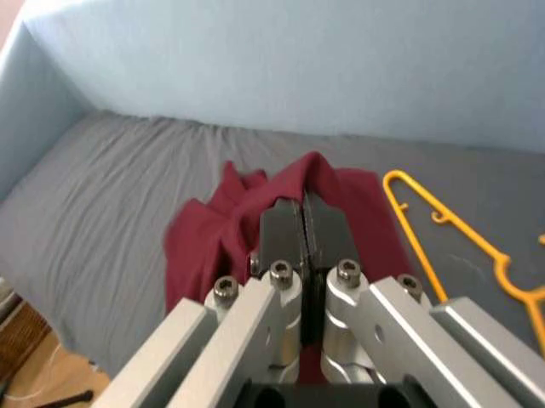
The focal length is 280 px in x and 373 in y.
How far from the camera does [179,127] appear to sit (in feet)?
3.107

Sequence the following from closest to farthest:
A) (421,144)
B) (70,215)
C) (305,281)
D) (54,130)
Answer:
(305,281) → (421,144) → (70,215) → (54,130)

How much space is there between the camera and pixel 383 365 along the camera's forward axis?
0.242 ft

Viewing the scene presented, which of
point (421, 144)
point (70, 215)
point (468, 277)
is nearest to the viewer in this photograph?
point (468, 277)

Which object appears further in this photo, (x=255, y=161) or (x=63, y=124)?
(x=63, y=124)

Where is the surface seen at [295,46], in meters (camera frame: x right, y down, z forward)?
(0.061, -0.273, 0.629)

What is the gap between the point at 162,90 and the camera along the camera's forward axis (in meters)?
0.965

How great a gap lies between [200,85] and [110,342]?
0.580 meters

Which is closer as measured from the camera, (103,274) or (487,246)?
(487,246)

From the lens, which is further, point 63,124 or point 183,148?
point 63,124

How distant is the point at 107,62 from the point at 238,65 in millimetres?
610

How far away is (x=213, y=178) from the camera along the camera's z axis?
724 mm

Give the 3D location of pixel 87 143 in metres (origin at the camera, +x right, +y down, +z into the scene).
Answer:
(-0.718, -0.186, 1.085)

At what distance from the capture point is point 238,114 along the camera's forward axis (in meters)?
0.845

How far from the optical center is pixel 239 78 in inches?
30.05

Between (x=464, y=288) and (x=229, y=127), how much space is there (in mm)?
686

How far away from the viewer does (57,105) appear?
123.0 centimetres

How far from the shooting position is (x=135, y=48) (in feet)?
2.969

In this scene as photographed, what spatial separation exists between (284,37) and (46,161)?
1085 mm

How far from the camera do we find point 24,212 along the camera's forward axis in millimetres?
964

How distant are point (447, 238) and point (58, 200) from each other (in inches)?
43.70

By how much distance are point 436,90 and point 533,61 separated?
138 millimetres

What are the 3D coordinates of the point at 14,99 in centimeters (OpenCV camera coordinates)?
(-101.4, -32.0, 109.6)
